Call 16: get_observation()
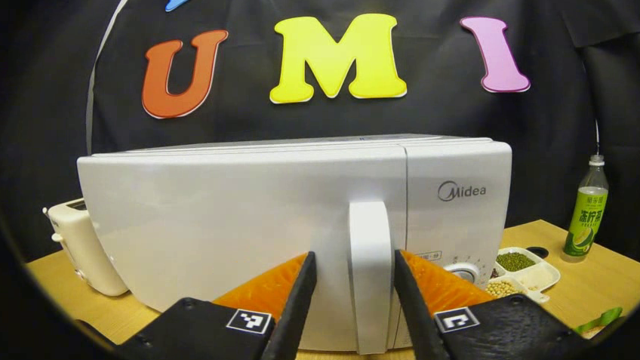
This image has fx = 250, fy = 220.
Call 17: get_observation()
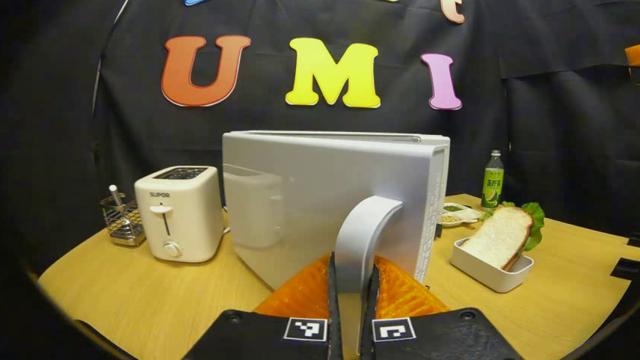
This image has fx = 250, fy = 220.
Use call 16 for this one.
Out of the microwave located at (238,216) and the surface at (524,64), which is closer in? The microwave located at (238,216).
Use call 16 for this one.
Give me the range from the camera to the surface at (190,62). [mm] 555 mm.
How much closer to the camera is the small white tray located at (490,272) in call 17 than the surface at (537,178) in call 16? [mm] 201 mm.
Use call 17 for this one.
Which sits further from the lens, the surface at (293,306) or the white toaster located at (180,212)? The white toaster located at (180,212).
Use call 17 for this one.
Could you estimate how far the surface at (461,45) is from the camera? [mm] 806 mm.
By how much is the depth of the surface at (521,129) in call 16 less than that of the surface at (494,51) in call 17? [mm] 372 mm.
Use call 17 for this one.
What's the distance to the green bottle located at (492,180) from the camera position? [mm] 559 mm.
